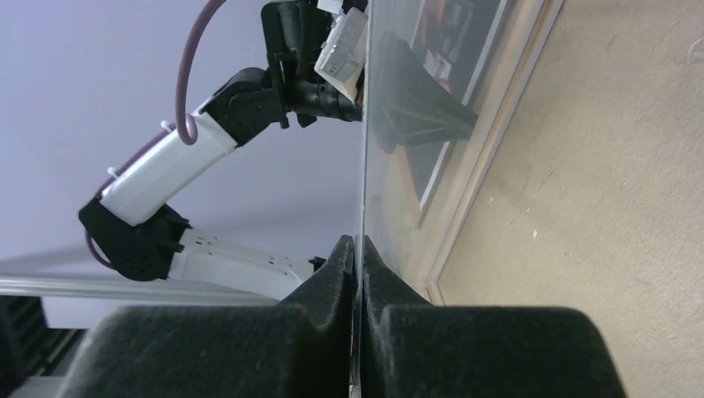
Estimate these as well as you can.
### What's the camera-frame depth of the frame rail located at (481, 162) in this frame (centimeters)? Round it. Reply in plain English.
Looking through the camera, the frame rail located at (481, 162) is about 36 cm away.

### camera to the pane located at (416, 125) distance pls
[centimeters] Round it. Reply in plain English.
From the lens, the pane located at (416, 125) is about 36 cm away.

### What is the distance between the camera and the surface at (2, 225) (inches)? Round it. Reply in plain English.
From the lens, the surface at (2, 225) is about 30 in away.

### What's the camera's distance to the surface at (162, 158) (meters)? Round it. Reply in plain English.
Along the camera's viewing axis, the surface at (162, 158) is 0.40 m out.

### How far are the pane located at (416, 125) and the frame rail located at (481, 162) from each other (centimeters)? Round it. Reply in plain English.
The distance of the pane located at (416, 125) from the frame rail located at (481, 162) is about 7 cm.

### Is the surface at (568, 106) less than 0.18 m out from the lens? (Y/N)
N

